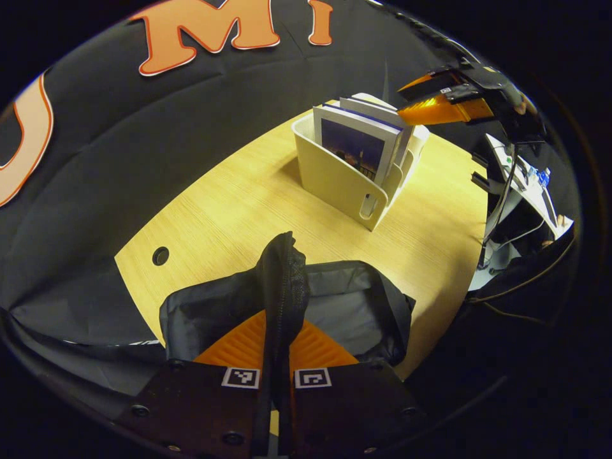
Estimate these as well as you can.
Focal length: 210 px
distant one of point (157, 161), point (301, 386): point (157, 161)
distant one of point (326, 362), point (277, 172): point (277, 172)
distant one of point (137, 264), point (375, 193): point (137, 264)
point (324, 94) depth from viewpoint (cm): 67.7
